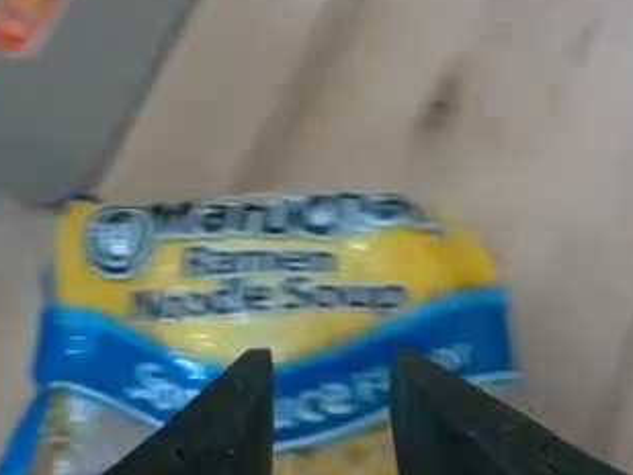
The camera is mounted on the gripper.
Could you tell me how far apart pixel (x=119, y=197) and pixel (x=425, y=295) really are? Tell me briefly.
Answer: A straight line from pixel (x=119, y=197) to pixel (x=425, y=295) would be 0.109 m long.
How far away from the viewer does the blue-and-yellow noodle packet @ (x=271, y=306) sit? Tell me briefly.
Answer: Relative to the camera, the blue-and-yellow noodle packet @ (x=271, y=306) sits at a depth of 0.149 m.
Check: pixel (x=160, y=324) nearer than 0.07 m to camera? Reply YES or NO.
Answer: NO
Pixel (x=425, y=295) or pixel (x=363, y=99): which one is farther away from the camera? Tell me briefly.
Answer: Of pixel (x=425, y=295) and pixel (x=363, y=99), the more distant from the viewpoint is pixel (x=363, y=99).
